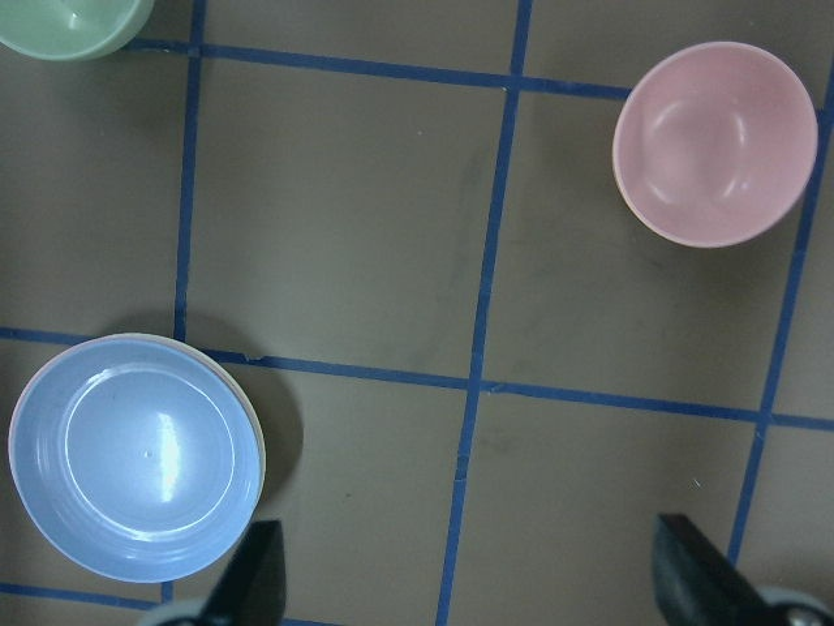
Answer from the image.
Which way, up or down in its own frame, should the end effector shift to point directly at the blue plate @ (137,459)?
down
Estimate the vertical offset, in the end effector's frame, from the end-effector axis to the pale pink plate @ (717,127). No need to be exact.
16 centimeters up
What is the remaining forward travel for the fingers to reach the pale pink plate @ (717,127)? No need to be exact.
30 centimeters
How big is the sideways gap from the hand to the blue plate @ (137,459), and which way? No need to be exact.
25 centimeters left
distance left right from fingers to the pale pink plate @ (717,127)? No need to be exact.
21 centimeters right
